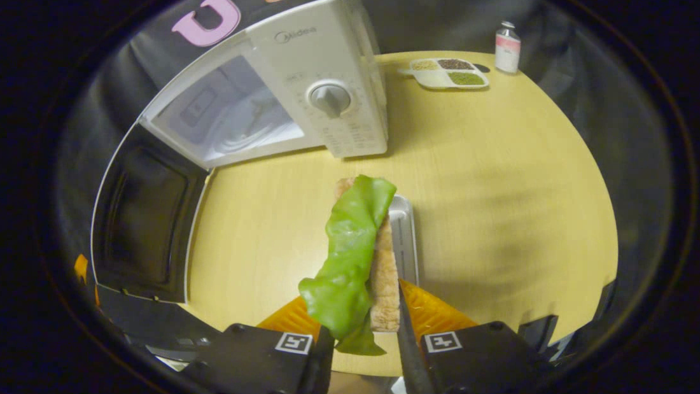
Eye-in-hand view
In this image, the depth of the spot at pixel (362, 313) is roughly 9.2 centimetres.
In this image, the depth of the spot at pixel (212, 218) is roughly 37.1 centimetres.
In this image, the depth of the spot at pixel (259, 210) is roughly 33.4 centimetres.
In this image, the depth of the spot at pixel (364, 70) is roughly 16.0 centimetres.
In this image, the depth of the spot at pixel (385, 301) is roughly 10.1 centimetres.
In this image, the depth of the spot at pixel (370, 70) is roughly 18.2 centimetres.
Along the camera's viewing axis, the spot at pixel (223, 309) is 27.2 centimetres out.
